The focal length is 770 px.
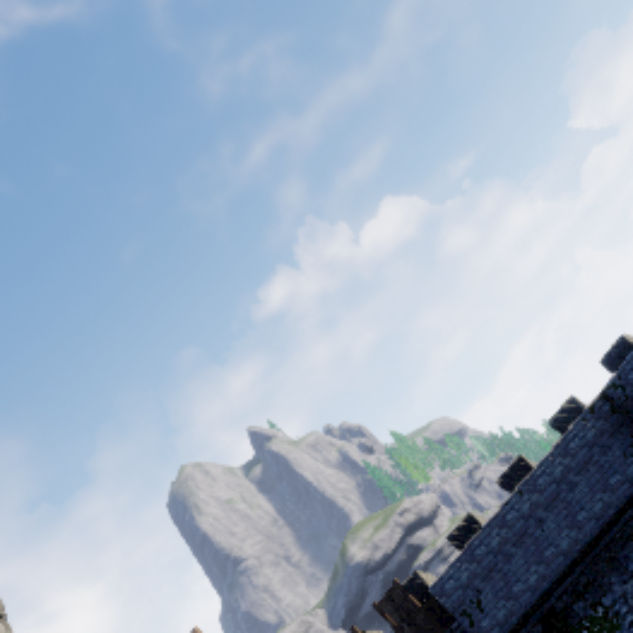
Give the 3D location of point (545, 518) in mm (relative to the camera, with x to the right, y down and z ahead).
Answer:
(6991, 6061, 22738)

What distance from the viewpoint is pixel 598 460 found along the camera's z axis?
22.3m

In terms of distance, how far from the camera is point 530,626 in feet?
74.1

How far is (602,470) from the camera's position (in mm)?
22243

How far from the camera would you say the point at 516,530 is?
2304cm

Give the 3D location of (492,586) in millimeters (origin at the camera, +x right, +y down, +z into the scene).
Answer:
(5456, 8164, 23125)

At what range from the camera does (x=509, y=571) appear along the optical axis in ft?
75.4

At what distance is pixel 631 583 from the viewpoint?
21990 millimetres

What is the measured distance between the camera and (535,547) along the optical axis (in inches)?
895

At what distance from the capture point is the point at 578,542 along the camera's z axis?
22.3 meters

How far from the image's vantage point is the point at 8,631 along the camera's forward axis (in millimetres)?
38109
